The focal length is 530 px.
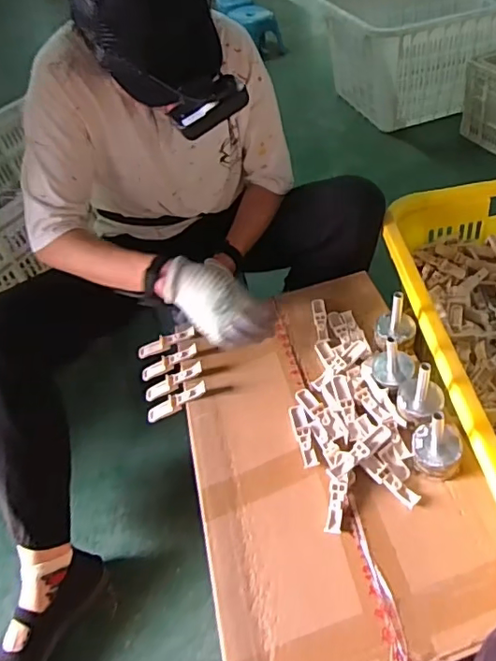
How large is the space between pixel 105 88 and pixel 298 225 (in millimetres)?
414

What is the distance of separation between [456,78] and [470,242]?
1.173m

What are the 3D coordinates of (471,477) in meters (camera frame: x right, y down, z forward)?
(0.289, 0.186, 0.666)

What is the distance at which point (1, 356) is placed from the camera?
907 mm

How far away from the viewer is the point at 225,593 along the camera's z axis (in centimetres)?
64.6

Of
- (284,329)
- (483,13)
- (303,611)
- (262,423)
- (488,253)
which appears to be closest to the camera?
(303,611)

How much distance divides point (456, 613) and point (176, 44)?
735 mm

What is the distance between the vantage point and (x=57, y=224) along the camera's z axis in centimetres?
86.9

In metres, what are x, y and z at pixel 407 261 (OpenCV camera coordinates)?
(0.276, -0.121, 0.870)

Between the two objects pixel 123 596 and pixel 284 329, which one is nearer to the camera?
pixel 284 329

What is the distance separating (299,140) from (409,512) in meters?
1.594

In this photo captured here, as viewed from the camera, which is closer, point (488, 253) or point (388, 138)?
point (488, 253)

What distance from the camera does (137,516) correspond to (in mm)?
1122

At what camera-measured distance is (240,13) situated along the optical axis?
7.981 ft

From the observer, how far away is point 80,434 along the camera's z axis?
1277 mm

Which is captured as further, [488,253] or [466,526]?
[488,253]

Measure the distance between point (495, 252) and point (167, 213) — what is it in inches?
25.66

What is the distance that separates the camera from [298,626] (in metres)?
0.609

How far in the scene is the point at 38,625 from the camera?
96.7 centimetres

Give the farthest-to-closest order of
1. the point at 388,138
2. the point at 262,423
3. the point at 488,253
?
the point at 388,138
the point at 488,253
the point at 262,423

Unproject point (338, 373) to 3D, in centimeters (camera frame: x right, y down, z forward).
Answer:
(14.0, 6.1, 79.3)

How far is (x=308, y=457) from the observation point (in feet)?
2.388

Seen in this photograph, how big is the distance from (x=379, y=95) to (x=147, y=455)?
4.754ft
